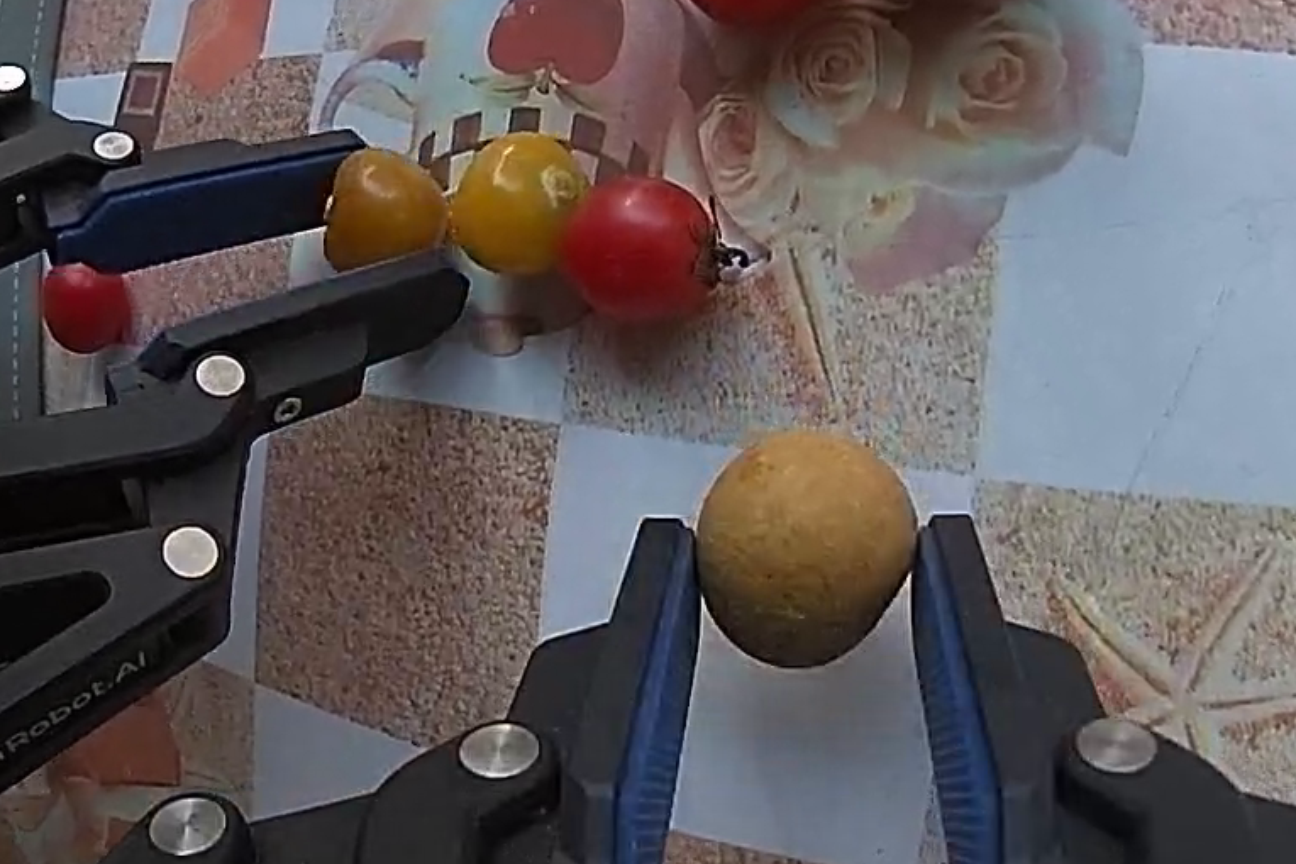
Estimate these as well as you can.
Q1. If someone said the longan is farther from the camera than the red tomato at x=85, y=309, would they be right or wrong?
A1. Wrong

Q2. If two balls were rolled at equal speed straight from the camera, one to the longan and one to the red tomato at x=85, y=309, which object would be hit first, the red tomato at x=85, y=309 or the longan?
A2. The longan

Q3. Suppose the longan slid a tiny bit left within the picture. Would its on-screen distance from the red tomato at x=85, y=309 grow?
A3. No

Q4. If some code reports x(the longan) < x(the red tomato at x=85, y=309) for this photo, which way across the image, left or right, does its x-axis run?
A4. Left

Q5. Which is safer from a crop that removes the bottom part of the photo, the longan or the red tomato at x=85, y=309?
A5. The red tomato

